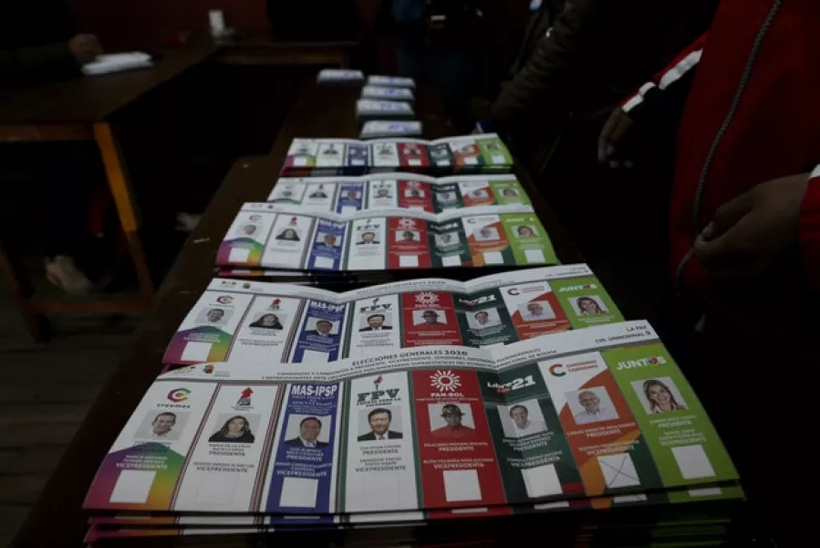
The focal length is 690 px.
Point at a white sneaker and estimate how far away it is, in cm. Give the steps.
Location: (67, 275)
Edge pixels: (46, 259), (89, 291)
Apparent size = √((89 - 46)² + (291 - 259)²) = 54 px
Physical size ≈ 14.8 cm
Distance from the camera = focal length · physical size / apparent size = 690 · 14.8 / 54 = 189.1 cm
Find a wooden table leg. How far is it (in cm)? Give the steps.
Location: (123, 205)
Edge pixels: (101, 124), (150, 300)
Apparent size = √((150 - 101)² + (300 - 124)²) = 183 px
Physical size ≈ 42.9 cm
Distance from the camera = focal length · physical size / apparent size = 690 · 42.9 / 183 = 161.8 cm
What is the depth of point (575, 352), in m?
0.755
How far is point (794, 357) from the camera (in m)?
0.904
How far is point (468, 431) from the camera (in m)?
0.687
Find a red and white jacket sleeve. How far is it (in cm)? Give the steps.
Location: (667, 85)
Edge pixels: (632, 118), (707, 36)
Apparent size = √((707 - 632)² + (118 - 36)²) = 111 px
Physical size ≈ 18.7 cm
Distance from the camera = focal length · physical size / apparent size = 690 · 18.7 / 111 = 116.2 cm
